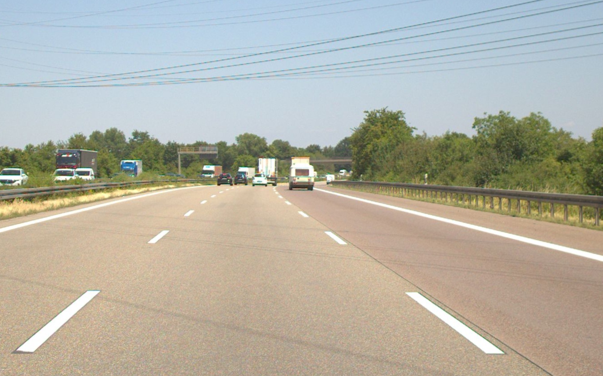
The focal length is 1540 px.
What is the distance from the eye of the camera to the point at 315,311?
16.6m

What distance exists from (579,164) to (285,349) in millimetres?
61151

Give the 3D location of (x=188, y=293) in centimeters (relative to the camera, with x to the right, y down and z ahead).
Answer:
(-137, 128, 1869)

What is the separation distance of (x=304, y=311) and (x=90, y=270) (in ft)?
22.2

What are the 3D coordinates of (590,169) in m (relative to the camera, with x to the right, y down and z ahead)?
(13.48, -0.85, 72.52)

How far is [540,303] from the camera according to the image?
17639 millimetres

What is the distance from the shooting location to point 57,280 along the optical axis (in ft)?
66.6

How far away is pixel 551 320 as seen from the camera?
15583 mm

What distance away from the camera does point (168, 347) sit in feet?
43.0

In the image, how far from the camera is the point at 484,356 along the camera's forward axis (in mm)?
12637

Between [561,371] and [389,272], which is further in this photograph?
[389,272]

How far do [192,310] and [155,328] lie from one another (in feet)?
5.64

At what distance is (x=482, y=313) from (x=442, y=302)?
4.91ft

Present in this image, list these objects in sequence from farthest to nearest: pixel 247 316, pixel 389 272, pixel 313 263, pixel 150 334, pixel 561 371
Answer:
pixel 313 263
pixel 389 272
pixel 247 316
pixel 150 334
pixel 561 371

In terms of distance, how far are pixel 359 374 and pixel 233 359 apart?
1282 millimetres

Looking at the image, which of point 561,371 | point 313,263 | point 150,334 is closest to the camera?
point 561,371

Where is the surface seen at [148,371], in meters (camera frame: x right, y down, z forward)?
(-1.15, 1.38, 11.59)

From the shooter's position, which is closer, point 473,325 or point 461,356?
point 461,356

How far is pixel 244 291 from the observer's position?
19.2 meters

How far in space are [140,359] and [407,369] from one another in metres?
2.14

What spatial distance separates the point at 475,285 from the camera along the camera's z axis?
66.2 ft

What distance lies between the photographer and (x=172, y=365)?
1189 centimetres

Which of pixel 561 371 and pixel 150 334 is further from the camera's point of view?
pixel 150 334
